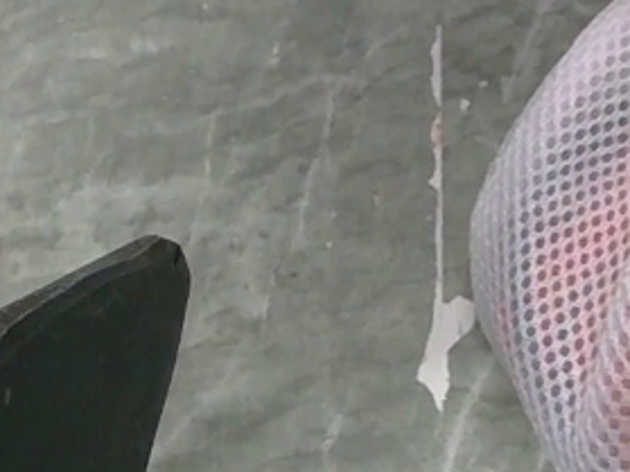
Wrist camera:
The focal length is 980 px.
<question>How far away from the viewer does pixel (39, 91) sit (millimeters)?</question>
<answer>It's 276 mm away.</answer>
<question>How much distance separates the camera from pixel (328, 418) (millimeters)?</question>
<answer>Roughly 289 mm from the viewpoint.</answer>
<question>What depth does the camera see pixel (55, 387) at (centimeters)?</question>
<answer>11.4 cm or so.</answer>
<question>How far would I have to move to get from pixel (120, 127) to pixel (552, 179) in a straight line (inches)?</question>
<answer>Around 4.7 in, point to point.</answer>
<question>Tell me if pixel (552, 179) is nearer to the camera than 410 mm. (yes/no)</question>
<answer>Yes</answer>
